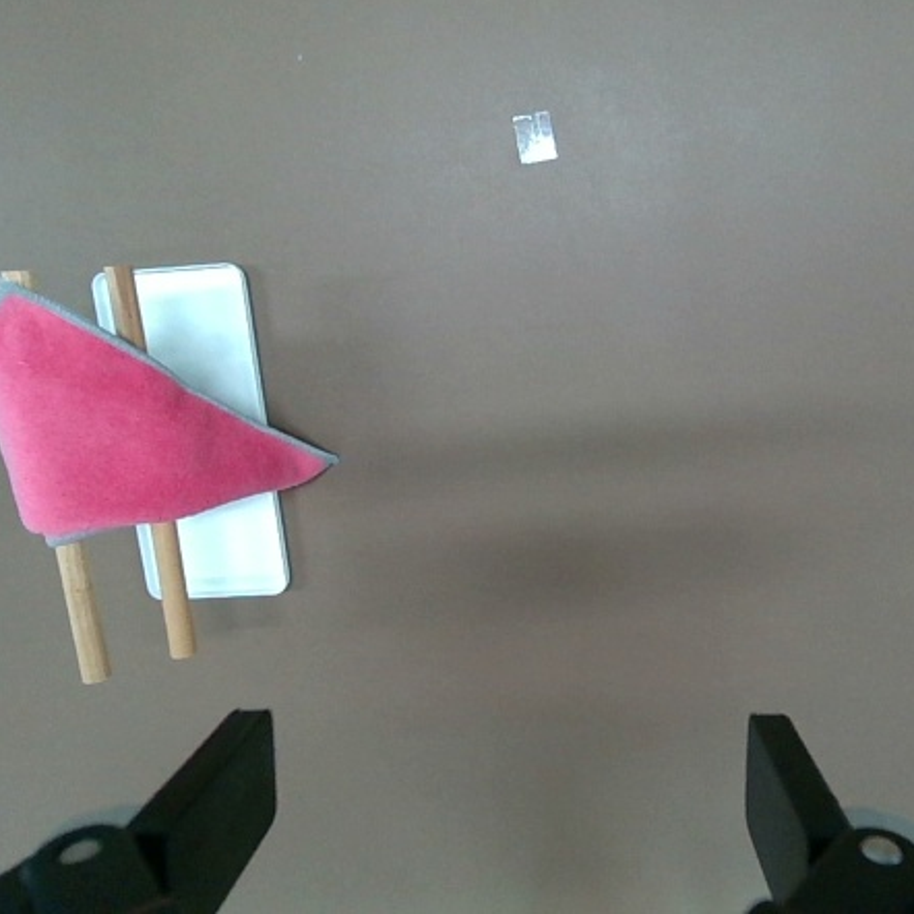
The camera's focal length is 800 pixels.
For the fingers to line up with the cloth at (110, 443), the hand should shift 246 millimeters left.
Relative to the camera, the cloth sits at a depth of 449 millimeters.
